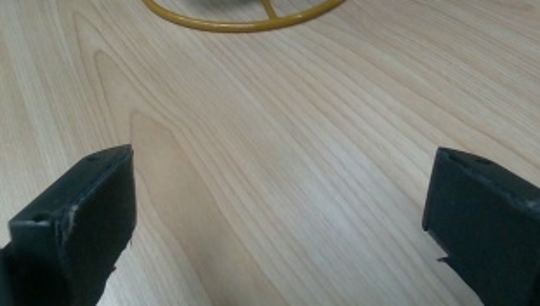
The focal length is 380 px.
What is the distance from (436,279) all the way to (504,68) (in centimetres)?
12.2

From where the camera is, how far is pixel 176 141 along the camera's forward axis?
6.69 inches

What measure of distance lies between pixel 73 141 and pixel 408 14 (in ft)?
0.647

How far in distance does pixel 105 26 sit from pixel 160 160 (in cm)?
11.6

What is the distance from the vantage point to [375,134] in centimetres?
17.2

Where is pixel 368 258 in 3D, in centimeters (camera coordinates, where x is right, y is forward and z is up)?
(3.5, 13.7, -3.7)

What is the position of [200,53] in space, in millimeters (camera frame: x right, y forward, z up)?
(-39, 208, 56)

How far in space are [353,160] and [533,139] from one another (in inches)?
3.09

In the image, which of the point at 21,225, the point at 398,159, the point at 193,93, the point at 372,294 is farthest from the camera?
the point at 193,93

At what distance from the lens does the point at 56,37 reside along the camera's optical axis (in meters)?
0.221

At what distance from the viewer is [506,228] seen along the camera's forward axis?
0.074 meters

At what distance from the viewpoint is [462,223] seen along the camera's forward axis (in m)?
0.086

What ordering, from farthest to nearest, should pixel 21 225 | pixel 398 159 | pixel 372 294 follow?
pixel 398 159, pixel 372 294, pixel 21 225

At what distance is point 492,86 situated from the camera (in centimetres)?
19.0

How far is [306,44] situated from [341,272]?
12.8 cm

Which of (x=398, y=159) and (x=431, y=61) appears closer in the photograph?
(x=398, y=159)

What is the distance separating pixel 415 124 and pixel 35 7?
248mm

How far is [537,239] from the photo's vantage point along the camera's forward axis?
0.067 metres

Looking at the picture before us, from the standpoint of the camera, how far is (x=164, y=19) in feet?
0.753

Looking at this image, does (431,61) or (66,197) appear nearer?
(66,197)

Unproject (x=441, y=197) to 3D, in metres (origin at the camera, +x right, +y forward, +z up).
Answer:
(0.041, 0.093, -0.011)

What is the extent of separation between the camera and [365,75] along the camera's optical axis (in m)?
0.195

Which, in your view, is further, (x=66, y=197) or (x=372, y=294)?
(x=372, y=294)
